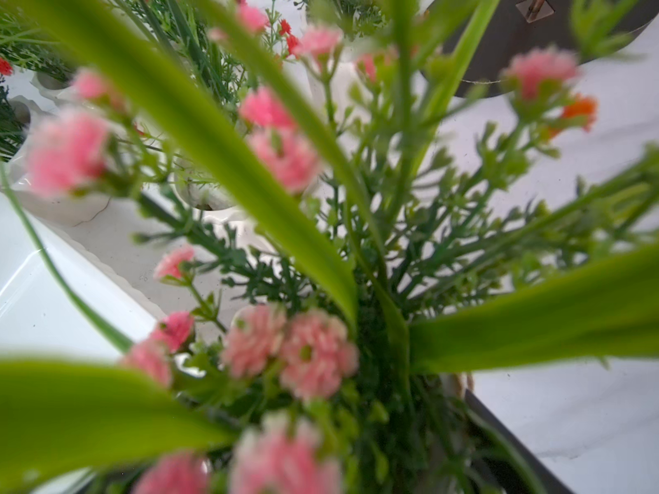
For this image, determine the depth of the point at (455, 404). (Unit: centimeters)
It's roughly 6.9 cm from the lens.
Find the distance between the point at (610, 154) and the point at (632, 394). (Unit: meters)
Close to 0.172 m.
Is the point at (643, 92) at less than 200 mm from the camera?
No
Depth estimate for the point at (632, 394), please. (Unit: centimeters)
Depth: 18.2 cm.
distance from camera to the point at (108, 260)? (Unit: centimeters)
It's 27.5 cm away.
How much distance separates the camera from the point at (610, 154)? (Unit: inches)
Looks like 9.1 in.
